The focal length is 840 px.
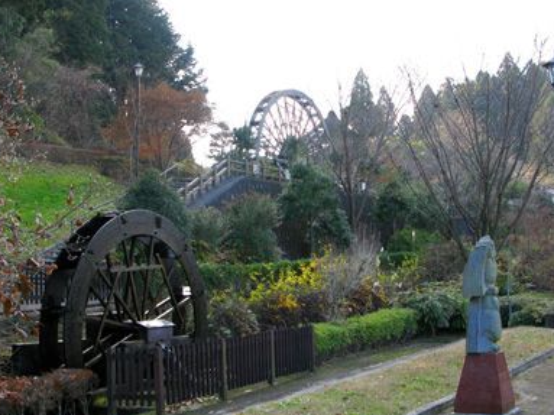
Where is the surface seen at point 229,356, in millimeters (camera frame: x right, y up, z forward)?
(-783, -2456, 13774)

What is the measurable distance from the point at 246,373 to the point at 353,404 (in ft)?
17.4

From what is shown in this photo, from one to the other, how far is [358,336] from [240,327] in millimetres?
2883

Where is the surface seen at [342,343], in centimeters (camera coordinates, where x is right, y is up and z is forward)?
(141, -295, 1801)

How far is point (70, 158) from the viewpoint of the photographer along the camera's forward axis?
137ft

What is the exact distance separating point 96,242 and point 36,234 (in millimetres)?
4318

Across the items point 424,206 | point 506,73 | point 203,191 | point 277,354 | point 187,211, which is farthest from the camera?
point 203,191

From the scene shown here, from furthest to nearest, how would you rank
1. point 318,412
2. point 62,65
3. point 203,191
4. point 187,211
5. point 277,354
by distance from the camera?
point 62,65
point 203,191
point 187,211
point 277,354
point 318,412

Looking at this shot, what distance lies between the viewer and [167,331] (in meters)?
14.6

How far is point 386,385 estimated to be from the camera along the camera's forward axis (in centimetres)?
1039

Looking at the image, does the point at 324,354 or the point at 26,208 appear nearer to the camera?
the point at 324,354

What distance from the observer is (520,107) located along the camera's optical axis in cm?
1804

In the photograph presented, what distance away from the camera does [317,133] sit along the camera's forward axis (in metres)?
51.9

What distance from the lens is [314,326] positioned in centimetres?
1724

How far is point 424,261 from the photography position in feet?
97.4

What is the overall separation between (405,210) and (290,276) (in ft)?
54.2

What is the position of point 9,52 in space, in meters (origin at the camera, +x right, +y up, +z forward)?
(-10.84, 6.27, 34.77)

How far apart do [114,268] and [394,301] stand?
9.86 meters

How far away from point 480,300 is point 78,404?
22.3ft

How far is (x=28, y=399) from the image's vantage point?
11.6 metres

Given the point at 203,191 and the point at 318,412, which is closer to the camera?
the point at 318,412

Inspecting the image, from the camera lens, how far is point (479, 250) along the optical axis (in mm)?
8813

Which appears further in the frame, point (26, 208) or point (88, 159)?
point (88, 159)
